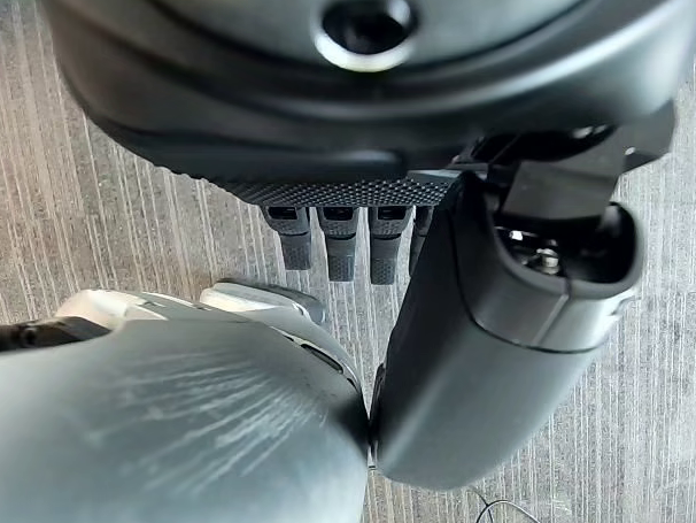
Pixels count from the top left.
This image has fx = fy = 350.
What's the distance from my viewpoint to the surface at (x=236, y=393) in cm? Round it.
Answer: 9 centimeters.
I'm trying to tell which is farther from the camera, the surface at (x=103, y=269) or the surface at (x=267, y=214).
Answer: The surface at (x=103, y=269).
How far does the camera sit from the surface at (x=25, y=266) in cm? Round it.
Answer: 61 centimeters.
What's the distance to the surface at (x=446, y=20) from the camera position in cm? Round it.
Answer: 4 centimeters.
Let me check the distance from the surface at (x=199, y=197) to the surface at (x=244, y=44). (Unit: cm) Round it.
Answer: 60 centimeters.
